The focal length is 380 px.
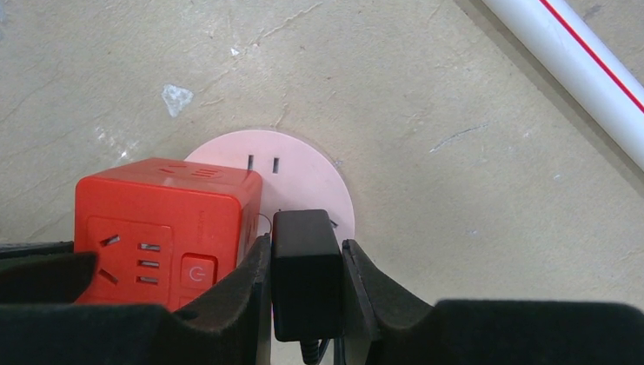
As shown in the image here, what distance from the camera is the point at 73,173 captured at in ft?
0.704

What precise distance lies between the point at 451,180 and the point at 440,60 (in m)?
0.068

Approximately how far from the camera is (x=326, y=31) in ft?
0.675

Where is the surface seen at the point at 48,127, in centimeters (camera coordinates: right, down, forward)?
(-15.6, -3.1, 21.0)

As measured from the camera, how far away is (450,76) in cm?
21.1

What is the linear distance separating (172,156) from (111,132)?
0.037 meters

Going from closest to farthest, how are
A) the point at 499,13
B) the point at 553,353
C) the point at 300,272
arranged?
the point at 553,353, the point at 300,272, the point at 499,13

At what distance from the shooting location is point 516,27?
194mm

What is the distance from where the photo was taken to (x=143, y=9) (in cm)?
20.1

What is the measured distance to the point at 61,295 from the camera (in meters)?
0.120

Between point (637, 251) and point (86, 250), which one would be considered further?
point (637, 251)

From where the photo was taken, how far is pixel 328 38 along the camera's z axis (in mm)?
206

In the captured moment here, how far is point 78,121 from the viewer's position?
0.210m

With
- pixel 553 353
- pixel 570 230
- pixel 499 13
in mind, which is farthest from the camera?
pixel 570 230

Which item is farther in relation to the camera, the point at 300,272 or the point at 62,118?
the point at 62,118

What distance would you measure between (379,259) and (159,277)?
13.3 cm

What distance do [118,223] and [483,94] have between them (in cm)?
19.3

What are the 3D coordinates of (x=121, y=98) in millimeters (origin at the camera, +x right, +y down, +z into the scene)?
(-113, -47, 208)

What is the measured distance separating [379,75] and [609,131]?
0.128m

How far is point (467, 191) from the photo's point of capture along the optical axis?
222mm

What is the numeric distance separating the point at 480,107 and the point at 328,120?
0.086m

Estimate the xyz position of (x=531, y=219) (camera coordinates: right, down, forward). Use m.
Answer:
(0.126, 0.022, 0.226)
